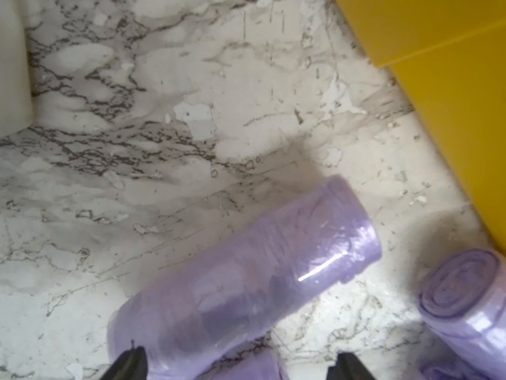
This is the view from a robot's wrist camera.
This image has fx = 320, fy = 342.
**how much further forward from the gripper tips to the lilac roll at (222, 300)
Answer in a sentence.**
Moving straight along its axis, the tool tip reaches the level of the lilac roll at (222, 300) after 18 millimetres.

